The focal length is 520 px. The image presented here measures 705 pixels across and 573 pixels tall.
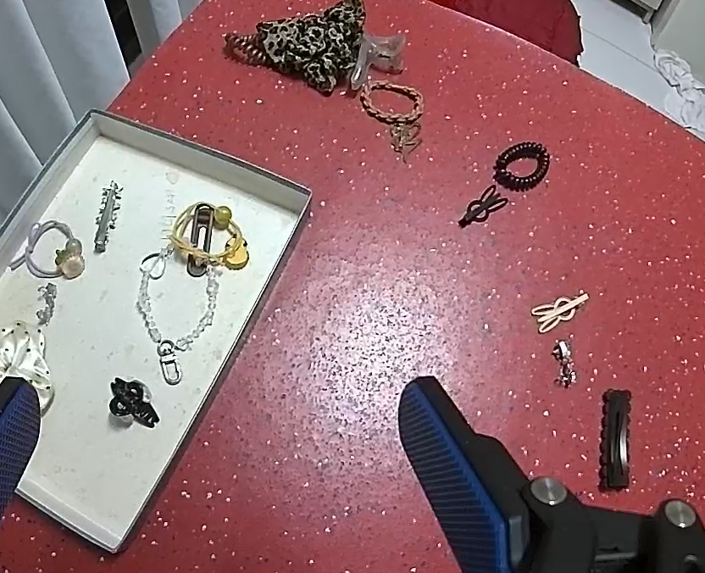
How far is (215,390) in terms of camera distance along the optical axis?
1.111 ft

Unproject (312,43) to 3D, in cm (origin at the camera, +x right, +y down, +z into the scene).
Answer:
(-2.9, -22.2, 44.6)

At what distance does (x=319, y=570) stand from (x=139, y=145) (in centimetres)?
36.5

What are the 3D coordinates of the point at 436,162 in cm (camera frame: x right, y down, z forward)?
(7.7, -10.6, 45.0)

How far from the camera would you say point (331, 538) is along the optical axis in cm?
32.9

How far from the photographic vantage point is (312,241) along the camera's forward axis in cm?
40.4

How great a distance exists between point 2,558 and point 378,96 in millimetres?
503

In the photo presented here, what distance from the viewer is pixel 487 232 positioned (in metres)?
0.43

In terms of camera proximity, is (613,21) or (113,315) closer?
(113,315)

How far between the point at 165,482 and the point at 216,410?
0.203ft

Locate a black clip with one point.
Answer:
(617,437)

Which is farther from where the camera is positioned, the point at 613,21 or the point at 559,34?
the point at 613,21

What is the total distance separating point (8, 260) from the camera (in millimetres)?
356

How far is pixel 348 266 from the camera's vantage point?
40.1 centimetres

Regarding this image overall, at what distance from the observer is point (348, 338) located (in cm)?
38.0

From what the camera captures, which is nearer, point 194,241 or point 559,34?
point 194,241

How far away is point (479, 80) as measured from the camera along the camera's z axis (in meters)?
0.50

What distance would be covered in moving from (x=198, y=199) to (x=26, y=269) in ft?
0.50
